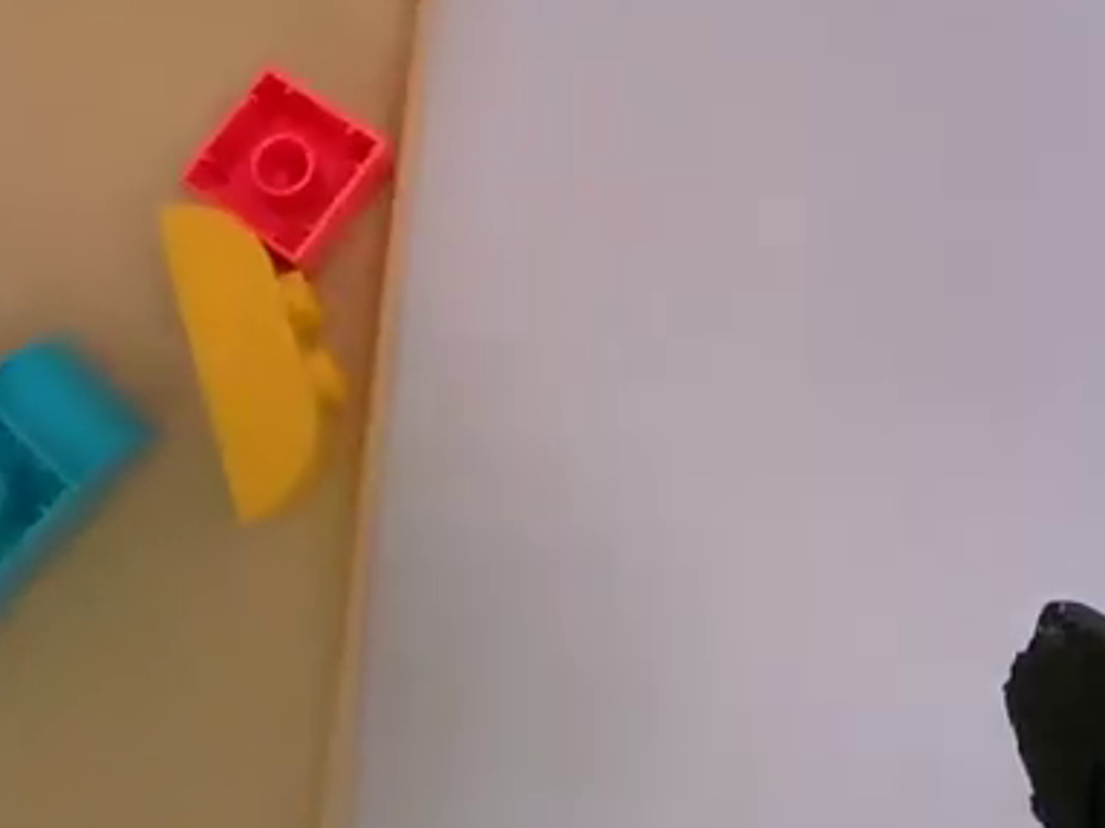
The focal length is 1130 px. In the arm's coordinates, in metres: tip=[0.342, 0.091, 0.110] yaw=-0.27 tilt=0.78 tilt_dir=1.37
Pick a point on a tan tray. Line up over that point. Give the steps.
Tan tray: pixel (209, 768)
Spot straight below the gripper: (515, 642)
Error right in the picture ≈ -0.063 m
Error up in the picture ≈ -0.025 m
Picture right, in the arm's axes = (cos(yaw), sin(yaw)) = (cos(-0.27), sin(-0.27)) = (0.964, -0.267)
Picture up, in the arm's axes = (-sin(yaw), cos(yaw)) = (0.267, 0.964)
Move = error right × picture right + error up × picture up = -0.063 × (0.964, -0.267) + (-0.025) × (0.267, 0.964) = (-0.067, -0.007) m
Goal = tip + move = (0.342, 0.091) + (-0.067, -0.007) = (0.275, 0.084) m
Distance to move = √((-0.067)² + (-0.007)²) = 0.067 m
Lined up to begin with (within 0.02 m)? 0.067 ≥ 0.02, so no
